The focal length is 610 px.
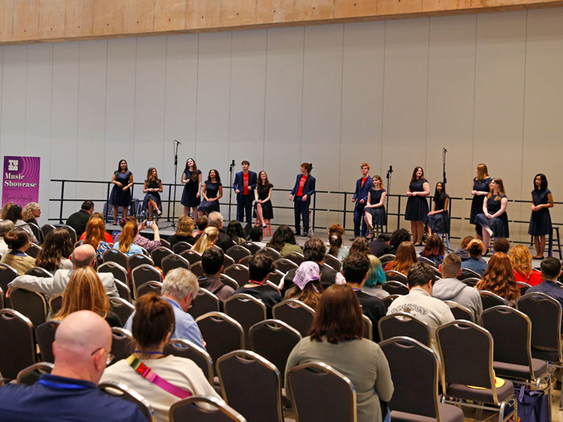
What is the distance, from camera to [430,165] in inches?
496

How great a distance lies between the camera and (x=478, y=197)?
10609mm

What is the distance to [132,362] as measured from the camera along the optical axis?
7.33 ft

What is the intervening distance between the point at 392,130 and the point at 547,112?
9.87ft

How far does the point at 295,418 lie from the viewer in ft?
8.83

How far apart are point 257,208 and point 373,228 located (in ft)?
8.30

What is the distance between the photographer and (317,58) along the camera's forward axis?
13.5m

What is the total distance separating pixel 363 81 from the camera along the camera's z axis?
13.1 metres

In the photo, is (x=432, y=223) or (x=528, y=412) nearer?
(x=528, y=412)

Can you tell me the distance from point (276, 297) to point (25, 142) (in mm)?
14245

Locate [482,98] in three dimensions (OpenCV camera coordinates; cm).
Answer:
(398, -224, 1212)

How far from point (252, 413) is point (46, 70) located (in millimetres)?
15422

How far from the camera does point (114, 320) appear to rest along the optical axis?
3221 millimetres

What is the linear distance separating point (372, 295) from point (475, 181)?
273 inches

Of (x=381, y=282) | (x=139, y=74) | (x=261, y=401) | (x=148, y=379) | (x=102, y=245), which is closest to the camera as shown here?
(x=148, y=379)

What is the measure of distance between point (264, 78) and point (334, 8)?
2.32 m

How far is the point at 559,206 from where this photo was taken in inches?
452

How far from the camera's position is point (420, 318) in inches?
143

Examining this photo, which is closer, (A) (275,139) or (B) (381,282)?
(B) (381,282)

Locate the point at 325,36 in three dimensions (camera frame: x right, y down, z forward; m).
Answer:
(0.97, -3.82, 13.38)

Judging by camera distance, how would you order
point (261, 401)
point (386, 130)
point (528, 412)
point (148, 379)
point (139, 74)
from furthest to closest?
point (139, 74)
point (386, 130)
point (528, 412)
point (261, 401)
point (148, 379)

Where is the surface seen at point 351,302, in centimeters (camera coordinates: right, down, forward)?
(30, 39, 262)

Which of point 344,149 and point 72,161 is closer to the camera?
point 344,149
